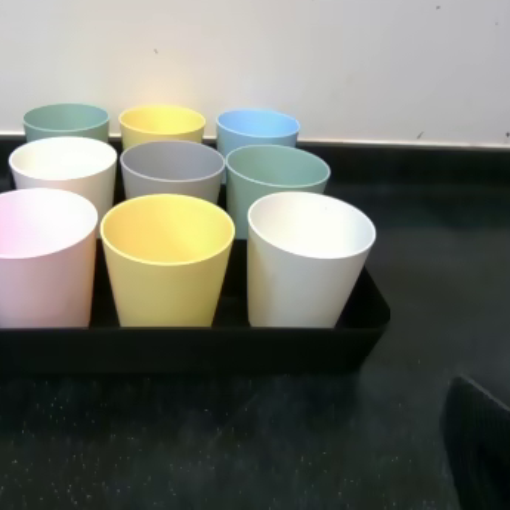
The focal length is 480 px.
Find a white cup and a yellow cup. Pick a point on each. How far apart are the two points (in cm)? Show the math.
White cup: pixel (311, 241), depth: about 31.1 cm
Yellow cup: pixel (166, 231), depth: about 30.0 cm
Offset in the image plane: about 9.4 cm
Depth offset = 31.1 - 30.0 = 1.1 cm
Total distance = sqrt(offset in the image plane^2 + depth offset^2) = sqrt(9.4^2 + 1.1^2) = 9.5 cm
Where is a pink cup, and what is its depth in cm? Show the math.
Position in the image: (25, 231)
Edges: (26, 189), (26, 327)
Apparent size = 327 - 189 = 138 px
Physical size: about 8.3 cm
Depth = focal length * physical size / apparent size = 480 * 8.3 / 138 = 28.9 cm
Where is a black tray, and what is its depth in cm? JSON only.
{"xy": [232, 348], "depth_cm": 27.7}
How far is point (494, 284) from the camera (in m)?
0.392
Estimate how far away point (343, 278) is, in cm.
26.1
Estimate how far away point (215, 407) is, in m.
0.274
